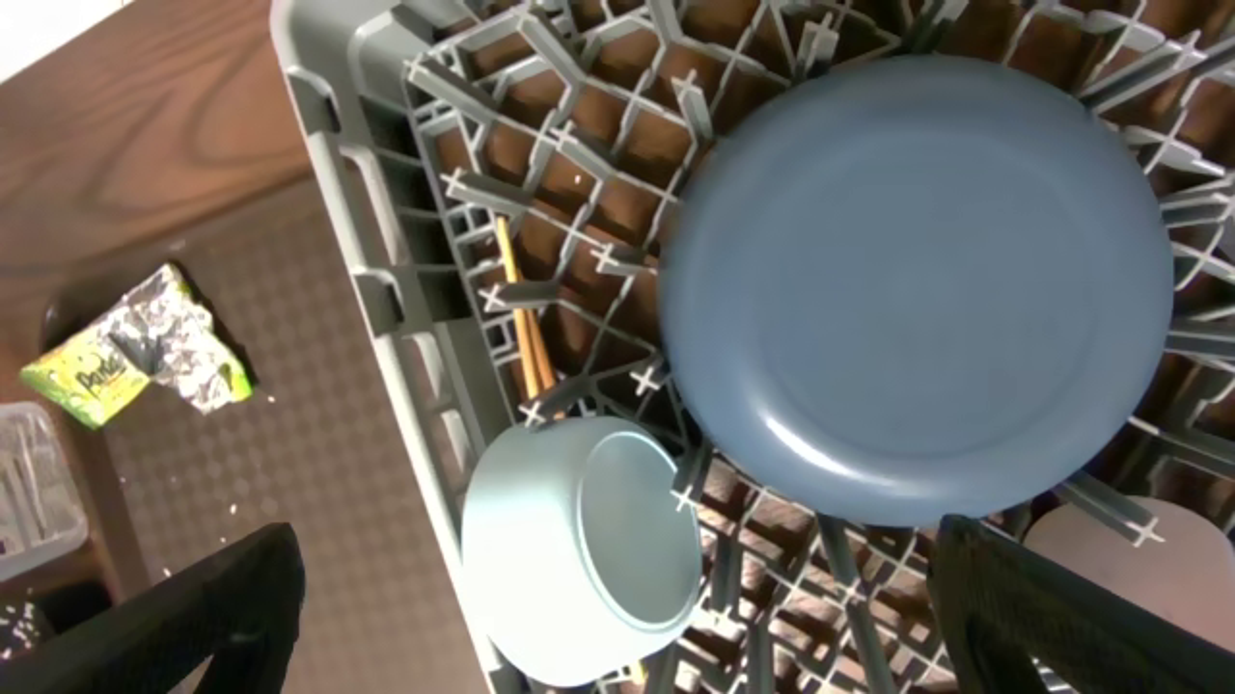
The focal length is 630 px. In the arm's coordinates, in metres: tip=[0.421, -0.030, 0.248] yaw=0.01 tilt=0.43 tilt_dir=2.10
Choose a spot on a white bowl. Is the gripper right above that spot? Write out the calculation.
White bowl: at (581, 536)
Going straight down, the gripper lands at: (703, 405)
Offset right in the image ≈ -0.040 m
Offset up in the image ≈ -0.045 m
Image right, in the arm's axes = (cos(yaw), sin(yaw)) = (cos(0.01), sin(0.01)) = (1.000, 0.010)
Image up, in the arm's axes = (-sin(yaw), cos(yaw)) = (-0.010, 1.000)
Move = offset right × image right + offset up × image up = -0.040 × (1.000, 0.010) + (-0.045) × (-0.010, 1.000) = (-0.040, -0.045) m
New position = tip + move = (0.421, -0.030) + (-0.040, -0.045) = (0.381, -0.075) m
Length of the move = √((-0.040)² + (-0.045)²) = 0.060 m
Lined up (within 0.02 m)? 0.060 ≥ 0.02, so no
